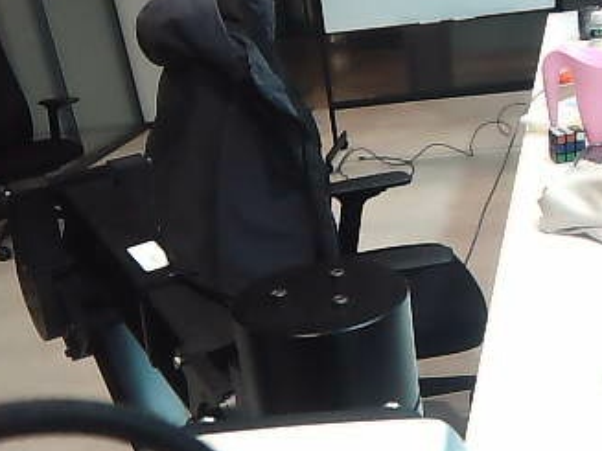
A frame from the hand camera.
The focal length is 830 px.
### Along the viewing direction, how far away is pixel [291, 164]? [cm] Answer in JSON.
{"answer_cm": 162.6}

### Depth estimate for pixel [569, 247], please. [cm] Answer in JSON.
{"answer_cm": 121.2}

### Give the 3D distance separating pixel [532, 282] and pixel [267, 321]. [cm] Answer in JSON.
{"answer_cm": 90.7}

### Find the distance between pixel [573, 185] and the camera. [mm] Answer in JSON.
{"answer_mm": 1278}

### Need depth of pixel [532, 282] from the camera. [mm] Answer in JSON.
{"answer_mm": 1120}

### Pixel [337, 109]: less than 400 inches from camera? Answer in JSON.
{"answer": true}

